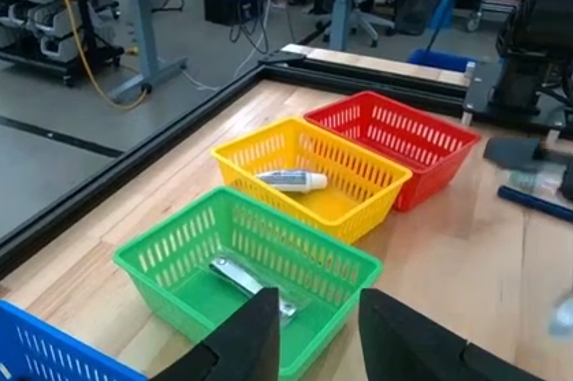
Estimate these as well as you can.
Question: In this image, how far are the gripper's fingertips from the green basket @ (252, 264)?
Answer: 263 millimetres, roughly.

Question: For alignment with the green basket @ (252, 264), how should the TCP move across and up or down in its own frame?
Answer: The gripper should go 35 millimetres left and 94 millimetres down.

